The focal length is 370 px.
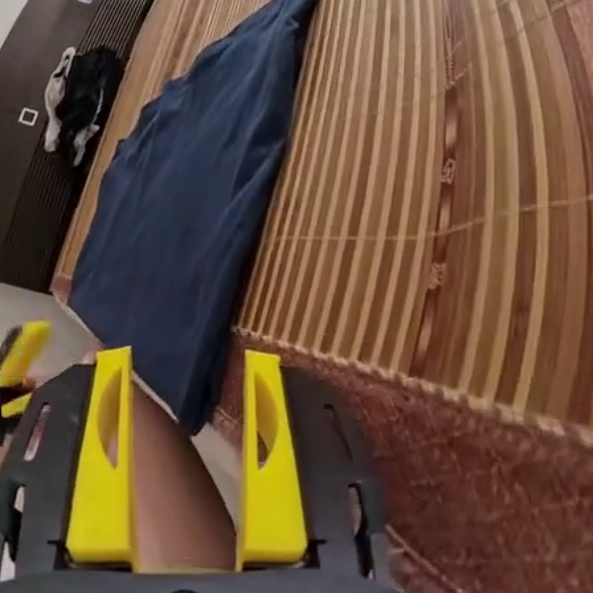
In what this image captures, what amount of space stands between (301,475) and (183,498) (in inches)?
19.25

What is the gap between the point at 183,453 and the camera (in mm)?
514

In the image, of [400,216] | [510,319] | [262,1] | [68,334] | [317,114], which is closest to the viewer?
[510,319]

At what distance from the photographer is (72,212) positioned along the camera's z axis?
151.8 cm

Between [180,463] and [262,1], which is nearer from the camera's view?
[262,1]

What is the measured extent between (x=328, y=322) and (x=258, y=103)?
8.33 inches

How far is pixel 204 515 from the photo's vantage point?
46.6 cm

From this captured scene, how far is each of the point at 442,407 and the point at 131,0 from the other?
2425 millimetres

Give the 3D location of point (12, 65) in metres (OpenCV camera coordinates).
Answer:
(-1.319, -1.204, 1.267)

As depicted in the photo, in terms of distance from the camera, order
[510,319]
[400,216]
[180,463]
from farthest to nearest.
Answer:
1. [180,463]
2. [400,216]
3. [510,319]

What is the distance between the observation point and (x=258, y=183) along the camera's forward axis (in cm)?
27.5

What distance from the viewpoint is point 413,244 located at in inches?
7.22

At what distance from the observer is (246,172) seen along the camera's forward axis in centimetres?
29.8

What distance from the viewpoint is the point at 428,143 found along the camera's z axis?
0.613ft

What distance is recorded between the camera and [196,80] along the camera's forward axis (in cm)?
48.4

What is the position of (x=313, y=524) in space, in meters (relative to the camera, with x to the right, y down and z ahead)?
(0.005, 0.042, 0.063)

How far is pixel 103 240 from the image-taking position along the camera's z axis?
647 mm

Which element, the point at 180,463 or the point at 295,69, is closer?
the point at 295,69

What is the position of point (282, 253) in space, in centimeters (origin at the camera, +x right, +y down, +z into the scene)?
(-0.9, -2.9, 25.5)

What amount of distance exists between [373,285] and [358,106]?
12.7 cm

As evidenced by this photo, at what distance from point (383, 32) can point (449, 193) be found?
0.149 metres

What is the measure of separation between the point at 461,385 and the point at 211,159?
13.05 inches

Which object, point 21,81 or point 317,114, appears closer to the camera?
point 317,114
